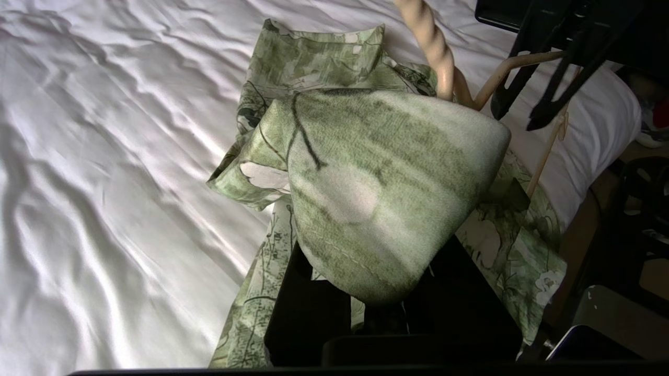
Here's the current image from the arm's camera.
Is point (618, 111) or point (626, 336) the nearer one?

point (626, 336)

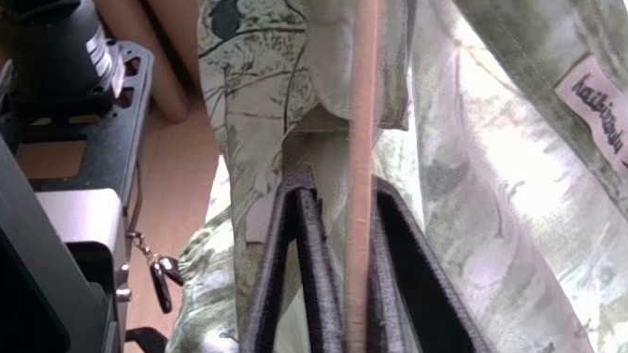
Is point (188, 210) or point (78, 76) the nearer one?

point (78, 76)

